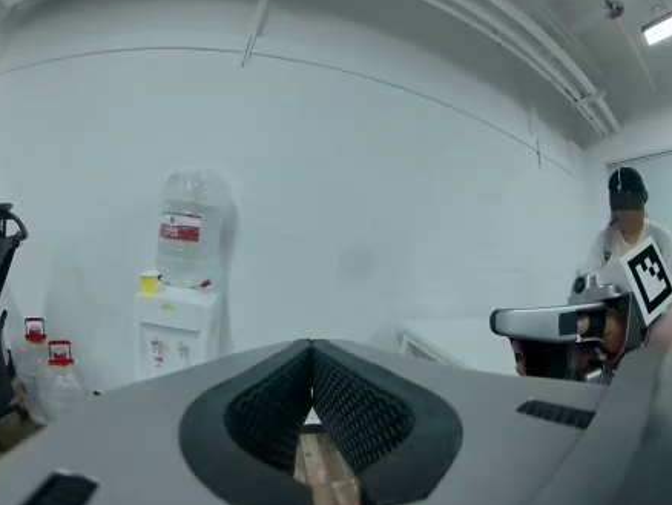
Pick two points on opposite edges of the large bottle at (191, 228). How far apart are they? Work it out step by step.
Actual size: about 24.2 cm
Edge pixels: (159, 225), (220, 232)
Size in pixels = sqrt((220 - 159)^2 + (232 - 225)^2) = 61 px
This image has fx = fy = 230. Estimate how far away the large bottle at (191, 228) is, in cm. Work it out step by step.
Depth = focal length * actual size / size in pixels = 230 * 24.2 / 61 = 91.2 cm
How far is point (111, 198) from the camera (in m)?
0.985
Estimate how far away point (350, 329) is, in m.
1.154
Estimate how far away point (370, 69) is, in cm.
125.6
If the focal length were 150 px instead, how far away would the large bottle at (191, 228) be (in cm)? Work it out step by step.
Depth = focal length * actual size / size in pixels = 150 * 24.2 / 61 = 59.5 cm
